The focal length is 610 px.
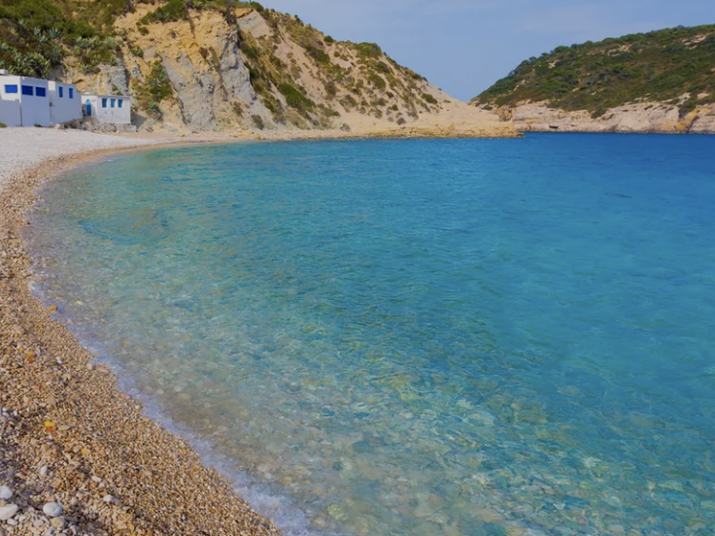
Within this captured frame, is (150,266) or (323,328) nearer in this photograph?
(323,328)

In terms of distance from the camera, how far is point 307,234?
1596cm

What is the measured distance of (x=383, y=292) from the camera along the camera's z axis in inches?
445

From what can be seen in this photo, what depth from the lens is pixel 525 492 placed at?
5.86m

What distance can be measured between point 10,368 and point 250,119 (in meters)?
59.4

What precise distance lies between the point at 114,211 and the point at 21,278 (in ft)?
25.2

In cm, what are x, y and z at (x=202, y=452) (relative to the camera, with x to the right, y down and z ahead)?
(-147, 172, 554)

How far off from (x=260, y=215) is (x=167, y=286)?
8.34 metres

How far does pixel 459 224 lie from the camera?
19.8 metres

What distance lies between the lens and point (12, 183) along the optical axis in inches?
728

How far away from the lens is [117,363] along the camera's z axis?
696cm

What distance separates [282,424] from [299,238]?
940 cm

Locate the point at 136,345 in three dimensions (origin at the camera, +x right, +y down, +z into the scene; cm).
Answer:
(-292, 102, 758)

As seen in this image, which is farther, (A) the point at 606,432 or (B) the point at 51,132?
(B) the point at 51,132

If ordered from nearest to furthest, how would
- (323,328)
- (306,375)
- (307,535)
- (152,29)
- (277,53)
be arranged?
1. (307,535)
2. (306,375)
3. (323,328)
4. (152,29)
5. (277,53)

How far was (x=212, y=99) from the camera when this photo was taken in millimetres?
59227

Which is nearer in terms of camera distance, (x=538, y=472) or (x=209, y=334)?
(x=538, y=472)

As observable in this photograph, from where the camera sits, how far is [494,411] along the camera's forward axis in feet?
24.0

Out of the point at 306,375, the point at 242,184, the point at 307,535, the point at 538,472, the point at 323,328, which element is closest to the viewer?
the point at 307,535

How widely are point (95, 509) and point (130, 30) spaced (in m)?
63.4

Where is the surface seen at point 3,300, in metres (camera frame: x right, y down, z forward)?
(-5.13, 0.48, 7.94)

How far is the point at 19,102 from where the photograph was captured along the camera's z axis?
40468 millimetres

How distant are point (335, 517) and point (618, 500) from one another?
8.40ft
